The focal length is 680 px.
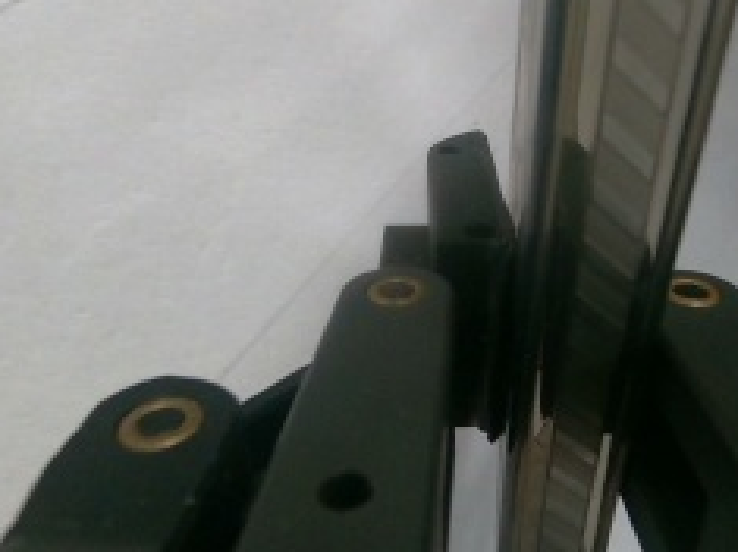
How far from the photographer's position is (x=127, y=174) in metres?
0.155

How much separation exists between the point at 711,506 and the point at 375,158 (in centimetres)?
12.5

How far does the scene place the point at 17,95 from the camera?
0.513 feet

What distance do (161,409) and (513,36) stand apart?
164 millimetres

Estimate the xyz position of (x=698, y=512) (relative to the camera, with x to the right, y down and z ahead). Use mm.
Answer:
(31, 23, 62)

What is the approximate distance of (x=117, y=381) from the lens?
0.139 m

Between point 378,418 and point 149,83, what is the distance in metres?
0.129

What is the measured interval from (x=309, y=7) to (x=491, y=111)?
0.183 ft

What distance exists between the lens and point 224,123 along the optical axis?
0.539ft

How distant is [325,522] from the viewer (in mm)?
51

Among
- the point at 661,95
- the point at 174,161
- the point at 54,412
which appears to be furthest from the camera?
the point at 174,161

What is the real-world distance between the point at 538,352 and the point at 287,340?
0.085 m

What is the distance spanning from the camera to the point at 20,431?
0.436 feet

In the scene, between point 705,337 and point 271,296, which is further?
point 271,296

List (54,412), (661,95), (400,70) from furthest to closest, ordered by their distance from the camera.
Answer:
(400,70)
(54,412)
(661,95)

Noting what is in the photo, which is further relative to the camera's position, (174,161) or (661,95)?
(174,161)

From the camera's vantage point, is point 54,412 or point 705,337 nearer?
point 705,337

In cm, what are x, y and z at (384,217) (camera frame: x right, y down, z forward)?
(0.4, -1.4, 16.5)

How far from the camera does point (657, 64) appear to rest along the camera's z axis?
2.12 inches

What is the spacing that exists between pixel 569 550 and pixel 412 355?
38mm

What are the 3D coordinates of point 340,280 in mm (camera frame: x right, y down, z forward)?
(-6, 1, 156)

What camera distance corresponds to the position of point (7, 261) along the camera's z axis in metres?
0.143

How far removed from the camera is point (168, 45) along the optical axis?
0.169 meters
